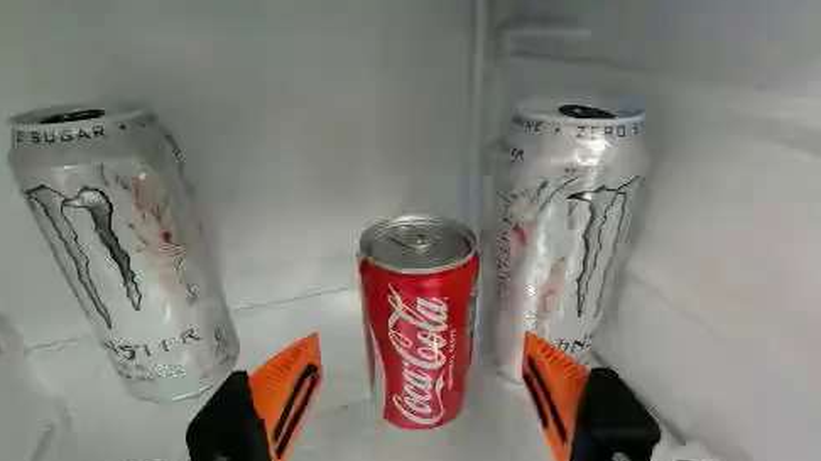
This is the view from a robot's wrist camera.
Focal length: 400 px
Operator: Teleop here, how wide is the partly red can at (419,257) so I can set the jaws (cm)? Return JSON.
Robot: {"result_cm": 5.1}
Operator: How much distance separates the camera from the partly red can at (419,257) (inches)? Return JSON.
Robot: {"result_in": 6.9}
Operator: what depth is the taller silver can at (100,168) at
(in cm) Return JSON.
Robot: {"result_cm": 16.4}
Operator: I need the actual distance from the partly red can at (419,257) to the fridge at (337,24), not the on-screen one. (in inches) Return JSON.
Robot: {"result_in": 7.3}
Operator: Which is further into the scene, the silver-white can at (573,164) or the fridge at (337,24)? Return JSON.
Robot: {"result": "fridge"}
